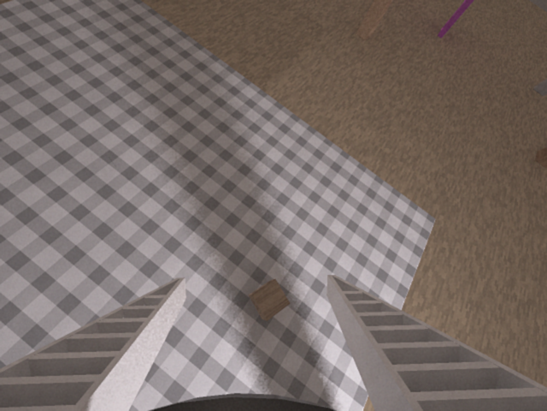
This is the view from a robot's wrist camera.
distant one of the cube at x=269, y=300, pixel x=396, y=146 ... Pixel x=396, y=146
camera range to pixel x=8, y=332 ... 22.3 centimetres
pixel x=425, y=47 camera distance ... 185.5 centimetres
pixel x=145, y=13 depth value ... 41.2 centimetres
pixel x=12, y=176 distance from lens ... 27.2 centimetres
